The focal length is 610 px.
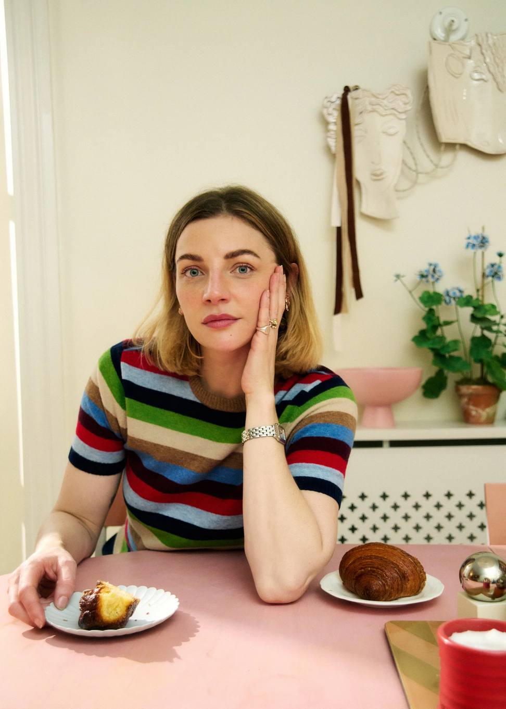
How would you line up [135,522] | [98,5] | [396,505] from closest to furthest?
1. [135,522]
2. [396,505]
3. [98,5]

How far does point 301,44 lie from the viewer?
242 centimetres

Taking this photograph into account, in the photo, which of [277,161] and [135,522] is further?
[277,161]

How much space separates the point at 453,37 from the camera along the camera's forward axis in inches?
93.8

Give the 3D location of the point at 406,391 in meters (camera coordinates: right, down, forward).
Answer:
(0.55, 0.13, 2.18)

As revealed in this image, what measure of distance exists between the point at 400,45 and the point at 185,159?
956 mm

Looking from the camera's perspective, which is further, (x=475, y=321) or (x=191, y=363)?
(x=475, y=321)

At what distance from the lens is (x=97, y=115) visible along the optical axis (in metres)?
2.44

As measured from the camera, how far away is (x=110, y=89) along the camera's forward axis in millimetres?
2443

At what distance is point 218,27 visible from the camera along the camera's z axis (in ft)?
7.98

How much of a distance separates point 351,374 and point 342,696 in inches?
64.0

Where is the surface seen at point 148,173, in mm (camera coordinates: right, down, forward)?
(-417, -725, 2449)

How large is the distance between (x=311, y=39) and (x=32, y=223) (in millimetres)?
1303

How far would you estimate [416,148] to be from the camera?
2.41 m

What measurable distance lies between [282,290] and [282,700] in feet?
2.53

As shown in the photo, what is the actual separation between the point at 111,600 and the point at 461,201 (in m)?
2.18

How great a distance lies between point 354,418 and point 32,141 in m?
1.79

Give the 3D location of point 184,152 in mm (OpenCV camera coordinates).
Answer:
(-274, -806, 2451)

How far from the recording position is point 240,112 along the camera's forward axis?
245 cm

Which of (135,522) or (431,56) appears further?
(431,56)

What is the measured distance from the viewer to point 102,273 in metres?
2.45

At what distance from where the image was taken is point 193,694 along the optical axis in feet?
1.84

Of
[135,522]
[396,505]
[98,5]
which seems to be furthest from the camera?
[98,5]
